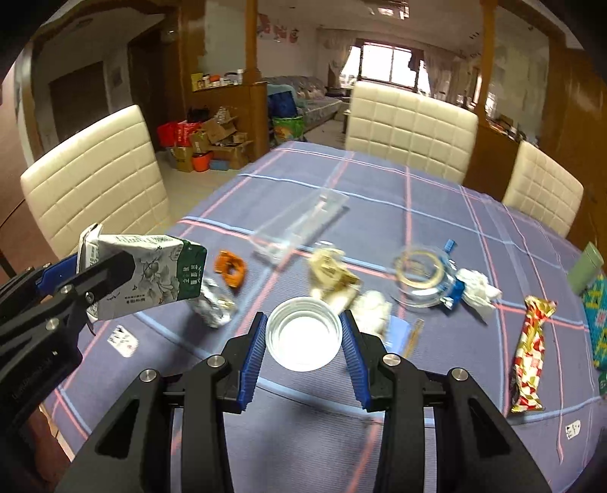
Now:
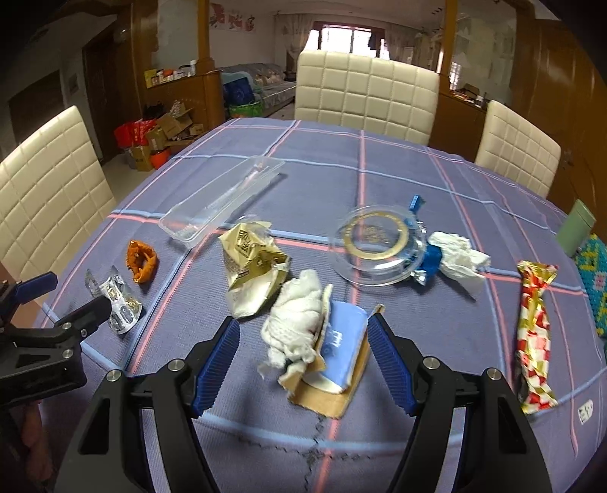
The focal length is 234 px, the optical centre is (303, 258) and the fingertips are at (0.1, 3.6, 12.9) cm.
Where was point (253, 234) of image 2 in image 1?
[333, 260]
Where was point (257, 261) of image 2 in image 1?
[340, 281]
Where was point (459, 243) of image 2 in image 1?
[478, 279]
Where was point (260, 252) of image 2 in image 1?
[342, 275]
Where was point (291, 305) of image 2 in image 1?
[368, 314]
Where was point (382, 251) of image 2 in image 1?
[422, 281]
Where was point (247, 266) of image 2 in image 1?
[333, 285]
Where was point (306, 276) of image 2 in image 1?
[375, 295]
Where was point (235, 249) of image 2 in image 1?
[320, 270]
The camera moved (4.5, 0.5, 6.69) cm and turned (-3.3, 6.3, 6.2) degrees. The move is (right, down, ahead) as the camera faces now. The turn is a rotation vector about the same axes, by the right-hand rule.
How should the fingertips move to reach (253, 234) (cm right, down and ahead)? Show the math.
In image 1: (333, 260)
Lens distortion: small
Without the rotation = (333, 260) rotated by (3.3, -6.3, -6.2) degrees = (306, 245)
Parallax in x = 306 - 253 = 53 px
Pixels from centre = 306 - 303 = 3 px
Depth = (focal length * move right - pixels from centre * move ahead) / parallax = (234 * 4.5 - 3 * 6.69) / 53 = (1053 - 20.07) / 53 = 1032.93 / 53 = 19.5 cm
Right of the camera = (x - centre x) * depth / focal length = (253 - 303) * 19.5 / 234 = -4.2 cm
Down from the camera = (y - centre y) * depth / focal length = (234 - 258) * 19.5 / 234 = -2.0 cm
From the fingertips = (right, down, depth) - fingertips = (-4.2, -2.0, 19.5) - (0.1, 3.6, 12.9) = (-4.3, -5.6, 6.6) cm
Between the fingers? no
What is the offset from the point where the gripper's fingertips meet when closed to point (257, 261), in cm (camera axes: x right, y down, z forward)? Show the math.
In image 1: (340, 281)
Lens distortion: small
Without the rotation = (340, 281) rotated by (3.3, -6.3, -6.2) degrees = (315, 265)
Parallax in x = 315 - 257 = 58 px
Pixels from centre = 315 - 303 = 12 px
Depth = (focal length * move right - pixels from centre * move ahead) / parallax = (234 * 4.5 - 12 * 6.69) / 58 = (1053 - 80.28) / 58 = 972.72 / 58 = 16.8 cm
Right of the camera = (x - centre x) * depth / focal length = (257 - 303) * 16.8 / 234 = -3.3 cm
Down from the camera = (y - centre y) * depth / focal length = (261 - 258) * 16.8 / 234 = 0.2 cm
From the fingertips = (right, down, depth) - fingertips = (-3.3, 0.2, 16.8) - (0.1, 3.6, 12.9) = (-3.4, -3.4, 3.9) cm
Between the fingers? no
